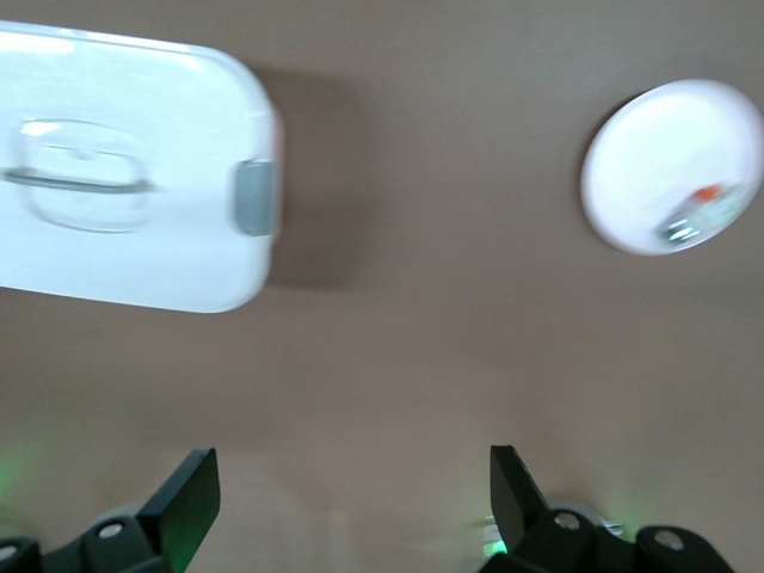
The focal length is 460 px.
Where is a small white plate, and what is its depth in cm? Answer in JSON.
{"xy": [688, 136], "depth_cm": 50.9}
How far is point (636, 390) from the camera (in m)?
0.61
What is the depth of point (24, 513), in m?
0.76
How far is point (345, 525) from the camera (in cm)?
72.3
